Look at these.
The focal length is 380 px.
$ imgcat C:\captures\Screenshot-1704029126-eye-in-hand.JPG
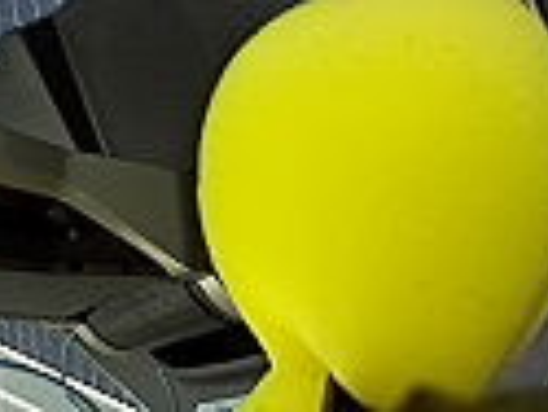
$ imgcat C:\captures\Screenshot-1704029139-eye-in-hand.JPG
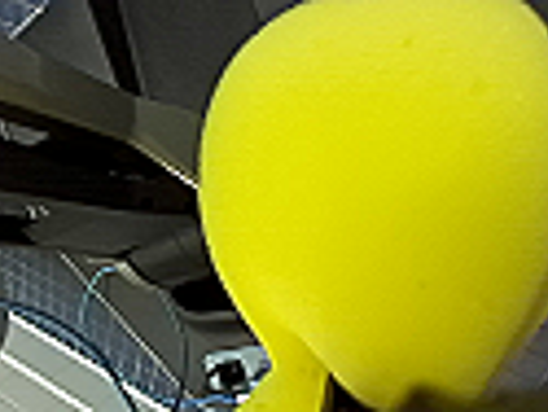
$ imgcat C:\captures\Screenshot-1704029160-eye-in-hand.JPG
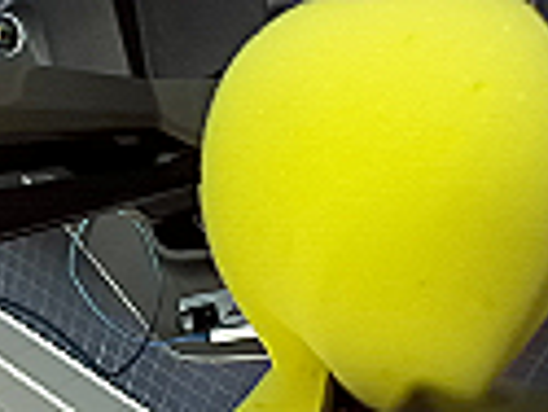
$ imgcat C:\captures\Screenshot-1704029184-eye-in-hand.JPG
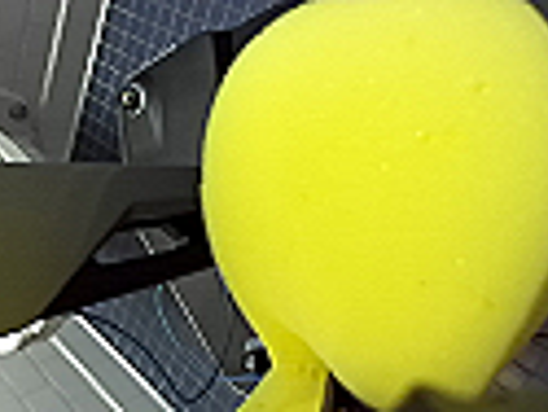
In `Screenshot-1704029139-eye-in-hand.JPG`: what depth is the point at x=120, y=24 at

465 millimetres

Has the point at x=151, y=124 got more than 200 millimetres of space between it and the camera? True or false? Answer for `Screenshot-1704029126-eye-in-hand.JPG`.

True

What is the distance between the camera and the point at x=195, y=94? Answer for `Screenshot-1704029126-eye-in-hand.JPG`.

372 millimetres

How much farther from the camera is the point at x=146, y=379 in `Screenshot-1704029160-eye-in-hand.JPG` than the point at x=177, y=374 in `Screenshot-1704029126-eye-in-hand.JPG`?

572 millimetres

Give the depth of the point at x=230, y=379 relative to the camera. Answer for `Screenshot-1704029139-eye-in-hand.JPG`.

438 millimetres

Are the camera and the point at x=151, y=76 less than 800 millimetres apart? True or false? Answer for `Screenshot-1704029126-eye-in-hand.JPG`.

True

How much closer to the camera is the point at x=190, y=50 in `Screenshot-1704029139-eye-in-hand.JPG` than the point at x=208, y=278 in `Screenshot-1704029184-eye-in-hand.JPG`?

124 millimetres

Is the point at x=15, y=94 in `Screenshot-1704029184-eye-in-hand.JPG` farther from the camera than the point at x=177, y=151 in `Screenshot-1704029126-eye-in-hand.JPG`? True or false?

True

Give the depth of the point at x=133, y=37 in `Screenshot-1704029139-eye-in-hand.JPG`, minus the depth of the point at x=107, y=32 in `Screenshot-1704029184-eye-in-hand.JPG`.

-629 millimetres

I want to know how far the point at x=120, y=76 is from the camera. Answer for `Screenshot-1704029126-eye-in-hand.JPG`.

415 millimetres

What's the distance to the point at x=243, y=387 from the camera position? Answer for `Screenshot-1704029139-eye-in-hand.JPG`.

433 millimetres

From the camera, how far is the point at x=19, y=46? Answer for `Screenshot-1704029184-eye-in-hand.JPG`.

997 millimetres

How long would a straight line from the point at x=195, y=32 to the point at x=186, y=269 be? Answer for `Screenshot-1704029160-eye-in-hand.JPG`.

282 millimetres

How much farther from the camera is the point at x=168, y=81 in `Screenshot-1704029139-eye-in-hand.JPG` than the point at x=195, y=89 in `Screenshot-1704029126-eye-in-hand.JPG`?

79 millimetres

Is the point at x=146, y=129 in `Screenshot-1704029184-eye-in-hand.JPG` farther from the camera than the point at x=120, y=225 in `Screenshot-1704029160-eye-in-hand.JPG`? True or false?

True

